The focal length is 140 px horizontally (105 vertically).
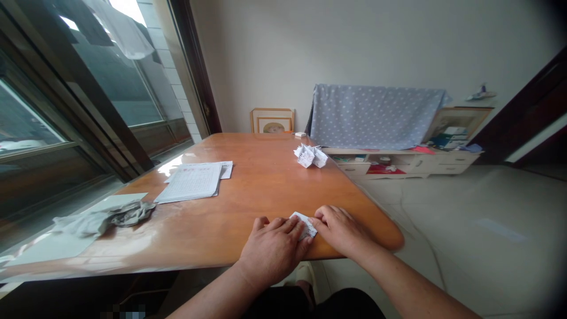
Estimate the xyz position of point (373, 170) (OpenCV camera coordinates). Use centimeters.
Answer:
(123.0, 12.4, 195.0)

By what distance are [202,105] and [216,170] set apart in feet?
3.463

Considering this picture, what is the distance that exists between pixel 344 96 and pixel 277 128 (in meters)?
0.775

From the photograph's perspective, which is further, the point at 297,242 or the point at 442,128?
the point at 442,128

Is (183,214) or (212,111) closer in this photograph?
(183,214)

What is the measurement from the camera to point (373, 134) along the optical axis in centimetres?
162.9

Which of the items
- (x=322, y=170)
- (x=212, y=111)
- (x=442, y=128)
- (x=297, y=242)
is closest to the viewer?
(x=297, y=242)

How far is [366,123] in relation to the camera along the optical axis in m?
1.529

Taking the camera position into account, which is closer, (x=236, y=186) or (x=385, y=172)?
(x=236, y=186)

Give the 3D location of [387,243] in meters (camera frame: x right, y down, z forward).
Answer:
(0.223, 0.231, 0.308)

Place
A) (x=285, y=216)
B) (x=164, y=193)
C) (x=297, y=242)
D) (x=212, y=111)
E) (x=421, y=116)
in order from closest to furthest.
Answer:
1. (x=297, y=242)
2. (x=285, y=216)
3. (x=164, y=193)
4. (x=212, y=111)
5. (x=421, y=116)

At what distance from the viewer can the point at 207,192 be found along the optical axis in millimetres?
448

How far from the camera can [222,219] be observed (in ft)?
1.175

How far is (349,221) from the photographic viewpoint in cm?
28.7

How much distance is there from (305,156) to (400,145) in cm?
175.6

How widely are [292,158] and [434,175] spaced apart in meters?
2.536

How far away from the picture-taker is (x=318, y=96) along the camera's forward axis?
128.1 centimetres

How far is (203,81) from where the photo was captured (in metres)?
1.154

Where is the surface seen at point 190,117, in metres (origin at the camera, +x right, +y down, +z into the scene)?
(-0.934, -0.605, 1.394)

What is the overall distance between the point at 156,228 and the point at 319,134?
1482 mm

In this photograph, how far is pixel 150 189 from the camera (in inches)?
19.09

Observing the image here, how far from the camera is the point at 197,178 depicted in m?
0.511

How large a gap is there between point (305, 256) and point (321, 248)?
40 mm
